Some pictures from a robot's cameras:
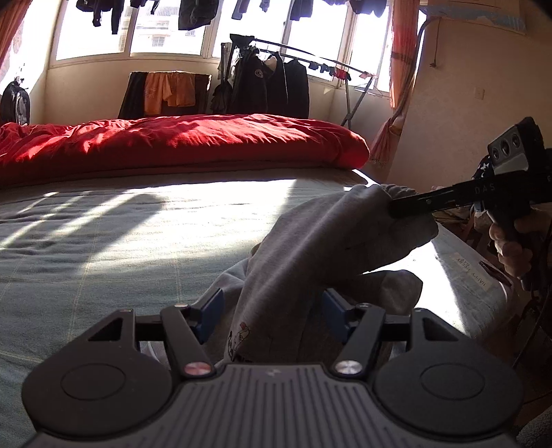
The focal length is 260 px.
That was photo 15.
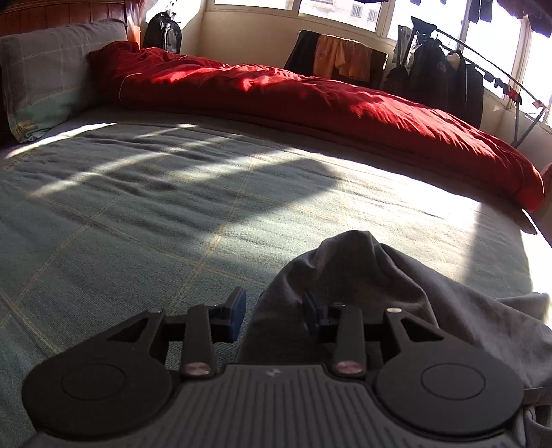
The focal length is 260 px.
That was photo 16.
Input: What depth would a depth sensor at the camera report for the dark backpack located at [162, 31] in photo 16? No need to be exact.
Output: It's roughly 1.0 m from the lens.
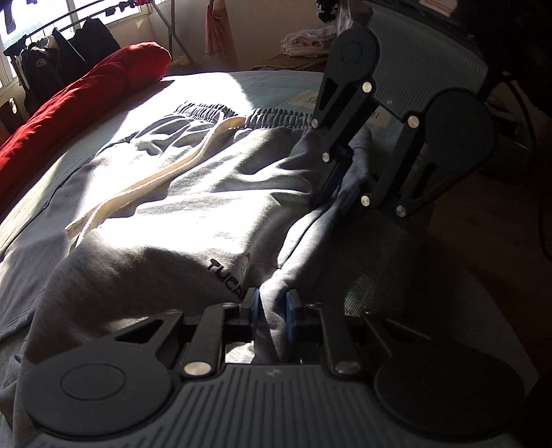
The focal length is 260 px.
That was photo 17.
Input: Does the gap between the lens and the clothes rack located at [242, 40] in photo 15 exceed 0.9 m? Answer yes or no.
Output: yes
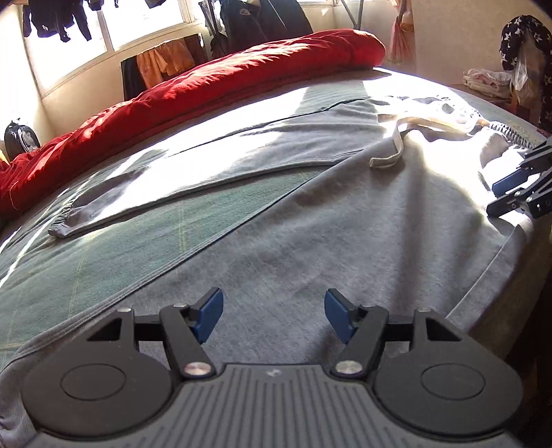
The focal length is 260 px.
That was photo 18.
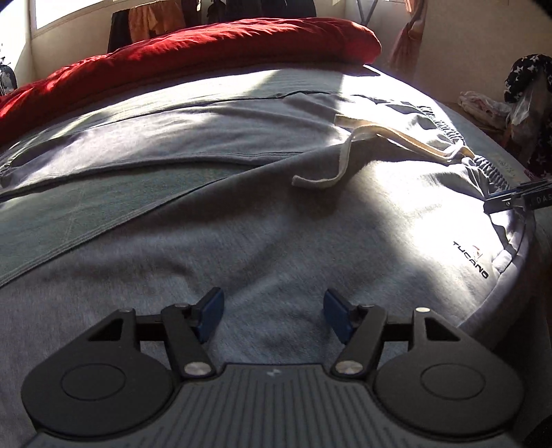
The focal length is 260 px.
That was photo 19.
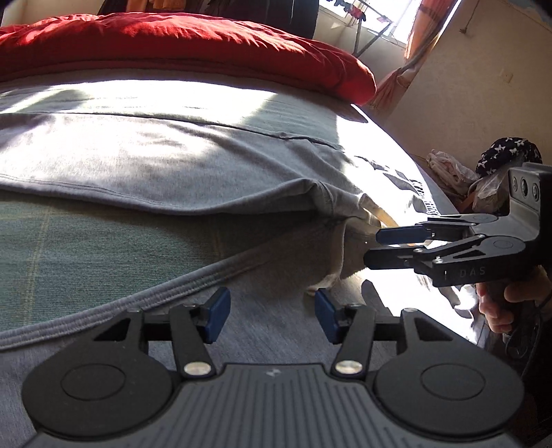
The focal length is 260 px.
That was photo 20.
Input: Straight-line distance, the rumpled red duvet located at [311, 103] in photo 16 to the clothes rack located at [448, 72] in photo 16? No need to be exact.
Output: They're about 1.2 m apart.
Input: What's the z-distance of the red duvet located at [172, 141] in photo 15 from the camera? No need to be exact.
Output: Somewhere near 0.7 m.
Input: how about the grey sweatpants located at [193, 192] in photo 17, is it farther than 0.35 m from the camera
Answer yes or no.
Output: no
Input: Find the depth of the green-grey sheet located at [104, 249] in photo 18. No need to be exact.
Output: The depth is 0.3 m.
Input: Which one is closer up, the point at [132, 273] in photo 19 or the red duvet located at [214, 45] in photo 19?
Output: The point at [132, 273] in photo 19, I think.
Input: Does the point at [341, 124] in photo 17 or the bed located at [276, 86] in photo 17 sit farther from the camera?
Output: the bed located at [276, 86] in photo 17
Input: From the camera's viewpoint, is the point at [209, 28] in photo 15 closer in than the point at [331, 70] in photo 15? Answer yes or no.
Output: yes
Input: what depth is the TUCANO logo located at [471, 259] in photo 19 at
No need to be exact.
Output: It's 0.2 m away.
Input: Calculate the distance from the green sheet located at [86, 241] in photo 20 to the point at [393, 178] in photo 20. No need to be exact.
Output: About 0.5 m apart.
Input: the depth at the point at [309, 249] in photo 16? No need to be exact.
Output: I'd estimate 0.3 m.
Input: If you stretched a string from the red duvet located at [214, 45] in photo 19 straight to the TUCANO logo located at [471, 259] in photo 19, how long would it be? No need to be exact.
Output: Roughly 0.8 m.
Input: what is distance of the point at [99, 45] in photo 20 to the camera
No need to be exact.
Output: Somewhere near 0.4 m.
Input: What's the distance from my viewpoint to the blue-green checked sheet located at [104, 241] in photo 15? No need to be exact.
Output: Its depth is about 0.4 m.
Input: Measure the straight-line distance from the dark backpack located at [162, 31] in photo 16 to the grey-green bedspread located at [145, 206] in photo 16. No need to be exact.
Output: Roughly 1.4 m.
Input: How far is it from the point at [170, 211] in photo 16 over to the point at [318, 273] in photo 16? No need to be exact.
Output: Best guess: 0.2 m.
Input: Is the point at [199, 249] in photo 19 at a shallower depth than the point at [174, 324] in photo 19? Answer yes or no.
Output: no
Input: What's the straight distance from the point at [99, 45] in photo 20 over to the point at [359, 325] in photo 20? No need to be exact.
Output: Straight line: 0.7 m.
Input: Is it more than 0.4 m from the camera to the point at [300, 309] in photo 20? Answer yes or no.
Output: no
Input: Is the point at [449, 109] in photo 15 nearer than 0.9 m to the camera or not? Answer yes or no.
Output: no
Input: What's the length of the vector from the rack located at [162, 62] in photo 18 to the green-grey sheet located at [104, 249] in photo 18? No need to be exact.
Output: It's about 1.6 m.
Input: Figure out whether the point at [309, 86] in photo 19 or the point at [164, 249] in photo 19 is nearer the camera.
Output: The point at [164, 249] in photo 19 is closest.
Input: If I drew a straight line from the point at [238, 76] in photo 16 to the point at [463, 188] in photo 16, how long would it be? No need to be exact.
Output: Somewhere around 0.7 m.
